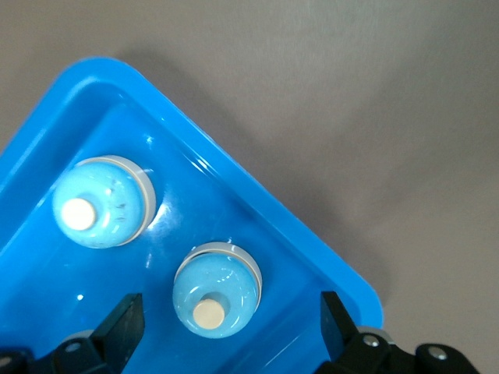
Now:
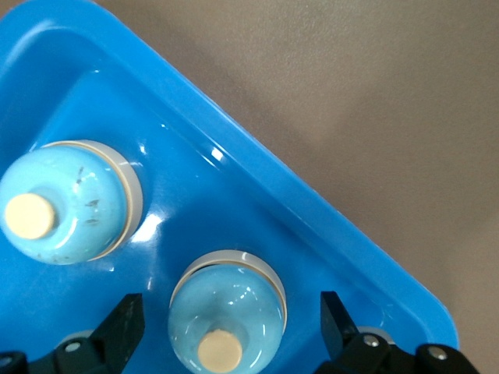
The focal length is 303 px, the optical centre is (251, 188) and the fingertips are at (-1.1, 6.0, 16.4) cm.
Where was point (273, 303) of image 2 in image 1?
[250, 283]
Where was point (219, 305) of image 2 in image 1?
[210, 282]
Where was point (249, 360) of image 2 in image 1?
[230, 322]
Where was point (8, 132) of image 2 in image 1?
[59, 150]
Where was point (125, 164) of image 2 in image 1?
[141, 172]
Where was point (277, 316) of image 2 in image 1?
[252, 292]
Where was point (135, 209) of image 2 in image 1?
[150, 208]
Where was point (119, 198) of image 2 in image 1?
[139, 201]
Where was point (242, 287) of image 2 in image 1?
[228, 270]
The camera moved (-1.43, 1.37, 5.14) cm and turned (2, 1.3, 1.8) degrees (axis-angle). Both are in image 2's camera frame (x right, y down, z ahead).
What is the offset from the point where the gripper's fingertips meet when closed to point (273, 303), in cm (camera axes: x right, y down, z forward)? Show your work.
Same point in image 1: (250, 283)
Lens distortion: small
With the camera's turn undone = (250, 283) rotated by (-2, -1.3, -1.8) degrees = (246, 295)
Disparity in x = 246 - 273 = -27 px
Pixels from centre = 246 - 251 = -5 px
Depth = (focal length * move right - pixels from centre * move ahead) / disparity = (303 * (-1.43) - (-5) * 5.14) / (-27) = (-433.29 - (-25.7)) / (-27) = -407.59 / (-27) = 15.1 cm
Right of the camera = (x - centre x) * depth / focal length = (273 - 251) * 15.1 / 303 = 1.1 cm
Down from the camera = (y - centre y) * depth / focal length = (303 - 188) * 15.1 / 303 = 5.7 cm
From the fingertips = (right, down, depth) - fingertips = (1.1, 5.7, 15.1) - (-1.1, 6.0, 16.4) = (2.2, -0.3, -1.3) cm
Would closing now pinch that exact spot? maybe
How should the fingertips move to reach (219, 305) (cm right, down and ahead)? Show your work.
Same point in image 1: (210, 282)
Lens distortion: small, but the shift is too small to rely on once the turn is undone
Estimated depth: about 14.1 cm
Right of the camera = (x - centre x) * depth / focal length = (219 - 251) * 14.1 / 303 = -1.5 cm
Down from the camera = (y - centre y) * depth / focal length = (305 - 188) * 14.1 / 303 = 5.4 cm
From the fingertips = (right, down, depth) - fingertips = (-1.5, 5.4, 14.1) - (-1.1, 6.0, 16.4) = (-0.4, -0.6, -2.3) cm
Would closing now pinch that exact spot? yes
